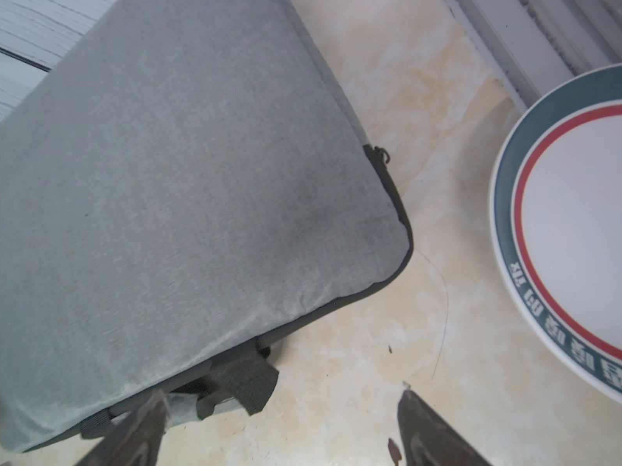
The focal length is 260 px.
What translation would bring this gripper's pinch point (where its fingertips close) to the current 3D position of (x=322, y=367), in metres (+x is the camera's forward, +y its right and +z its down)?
(0.108, 0.018, 0.043)

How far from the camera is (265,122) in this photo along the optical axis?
0.17 m

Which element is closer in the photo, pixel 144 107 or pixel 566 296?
pixel 566 296

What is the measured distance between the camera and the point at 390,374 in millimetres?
187

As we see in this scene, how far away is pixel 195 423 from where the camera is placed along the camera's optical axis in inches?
8.80

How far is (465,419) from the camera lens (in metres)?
0.17

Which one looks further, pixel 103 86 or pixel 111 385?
pixel 103 86

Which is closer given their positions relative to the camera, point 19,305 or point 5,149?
point 19,305

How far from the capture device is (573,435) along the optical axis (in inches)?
6.28

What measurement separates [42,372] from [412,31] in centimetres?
38.9

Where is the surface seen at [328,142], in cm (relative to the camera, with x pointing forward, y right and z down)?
(16.8, 1.0, -5.2)

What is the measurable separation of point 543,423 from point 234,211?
216 millimetres

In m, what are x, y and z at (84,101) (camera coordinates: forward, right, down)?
(0.207, -0.193, -0.105)

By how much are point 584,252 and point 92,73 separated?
1.217 ft

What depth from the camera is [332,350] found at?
0.657 feet

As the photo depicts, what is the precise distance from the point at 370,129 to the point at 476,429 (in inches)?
8.02

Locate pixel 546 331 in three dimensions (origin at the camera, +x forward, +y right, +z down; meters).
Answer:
(0.148, 0.120, 0.048)

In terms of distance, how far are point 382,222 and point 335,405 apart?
133 mm

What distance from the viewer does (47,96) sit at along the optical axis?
22.4cm

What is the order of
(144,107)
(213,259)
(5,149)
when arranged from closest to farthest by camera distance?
(213,259) < (144,107) < (5,149)

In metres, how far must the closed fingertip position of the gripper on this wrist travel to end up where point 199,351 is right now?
0.09

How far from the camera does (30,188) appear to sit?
213 millimetres

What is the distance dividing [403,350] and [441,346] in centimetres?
2.3

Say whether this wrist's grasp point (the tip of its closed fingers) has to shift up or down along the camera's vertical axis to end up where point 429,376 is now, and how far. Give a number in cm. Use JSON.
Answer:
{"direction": "down", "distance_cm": 3.5}

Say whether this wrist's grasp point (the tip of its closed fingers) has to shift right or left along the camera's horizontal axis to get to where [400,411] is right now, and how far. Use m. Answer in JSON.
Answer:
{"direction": "right", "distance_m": 0.041}

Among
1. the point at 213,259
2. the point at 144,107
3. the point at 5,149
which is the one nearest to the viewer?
the point at 213,259

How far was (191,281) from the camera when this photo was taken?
0.16 metres
